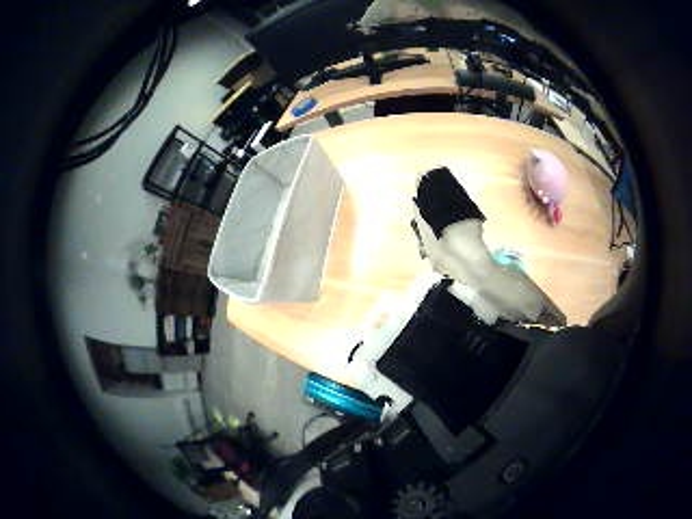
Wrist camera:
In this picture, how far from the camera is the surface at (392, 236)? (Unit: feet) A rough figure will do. 1 ft
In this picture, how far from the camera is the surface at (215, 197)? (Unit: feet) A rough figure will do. 6 ft
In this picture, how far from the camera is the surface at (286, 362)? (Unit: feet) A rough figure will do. 4 ft
